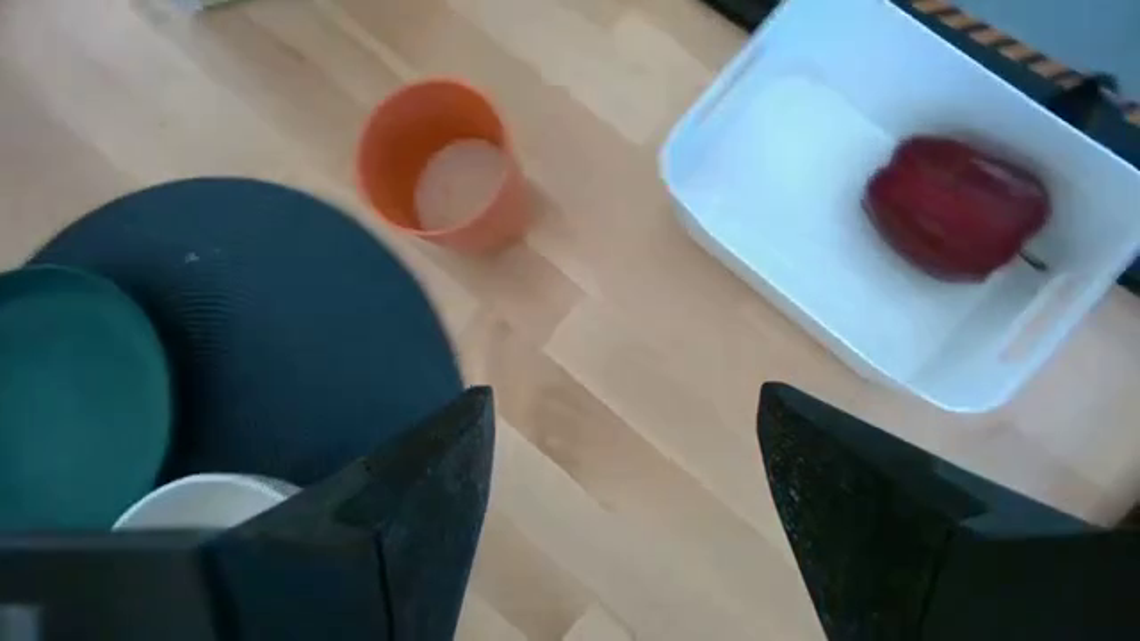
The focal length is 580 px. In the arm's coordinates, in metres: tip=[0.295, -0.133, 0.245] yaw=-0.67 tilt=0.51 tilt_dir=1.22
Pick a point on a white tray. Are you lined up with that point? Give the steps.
White tray: at (927, 339)
Going straight down, the gripper lands at: (652, 401)
Gap right in the image: about 0.161 m
Gap up in the image: about 0.037 m
Image right, in the arm's axes = (cos(yaw), sin(yaw)) = (cos(-0.67), sin(-0.67)) = (0.784, -0.621)
Image up, in the arm's axes = (-sin(yaw), cos(yaw)) = (0.621, 0.784)
Move = gap right * image right + gap up * image up = 0.161 * (0.784, -0.621) + 0.037 * (0.621, 0.784) = (0.149, -0.071) m
Goal = tip + move = (0.295, -0.133) + (0.149, -0.071) = (0.444, -0.204) m
Distance to move = sqrt(0.149^2 + (-0.071)^2) = 0.165 m
Lined up (within 0.02 m)? 0.165 >= 0.02, so no
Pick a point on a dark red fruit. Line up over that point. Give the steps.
Dark red fruit: at (955, 203)
Going straight down, the gripper lands at: (652, 401)
Gap right in the image: about 0.154 m
Gap up in the image: about 0.100 m
Image right, in the arm's axes = (cos(yaw), sin(yaw)) = (cos(-0.67), sin(-0.67)) = (0.784, -0.621)
Image up, in the arm's axes = (-sin(yaw), cos(yaw)) = (0.621, 0.784)
Move = gap right * image right + gap up * image up = 0.154 * (0.784, -0.621) + 0.100 * (0.621, 0.784) = (0.183, -0.017) m
Goal = tip + move = (0.295, -0.133) + (0.183, -0.017) = (0.478, -0.150) m
Distance to move = sqrt(0.183^2 + (-0.017)^2) = 0.184 m
Already lined up (within 0.02 m)? 0.184 >= 0.02, so no
